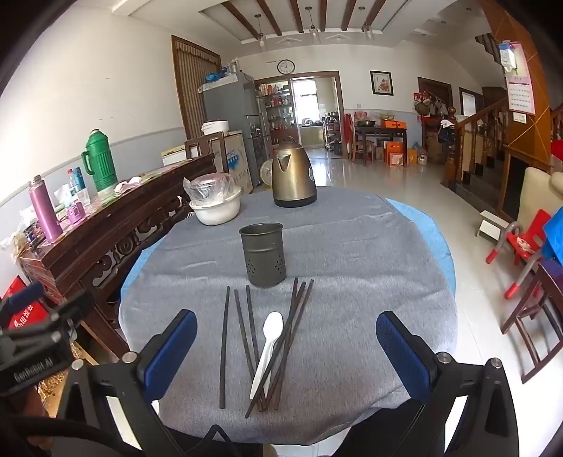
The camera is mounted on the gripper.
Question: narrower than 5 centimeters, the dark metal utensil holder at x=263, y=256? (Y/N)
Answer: N

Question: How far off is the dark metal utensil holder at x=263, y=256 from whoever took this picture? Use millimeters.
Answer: 387 millimeters

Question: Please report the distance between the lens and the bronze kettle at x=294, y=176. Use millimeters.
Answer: 672 millimeters

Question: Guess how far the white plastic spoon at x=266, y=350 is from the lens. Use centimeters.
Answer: 28.5 centimeters

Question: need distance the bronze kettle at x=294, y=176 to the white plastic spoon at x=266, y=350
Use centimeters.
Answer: 54.2 centimeters

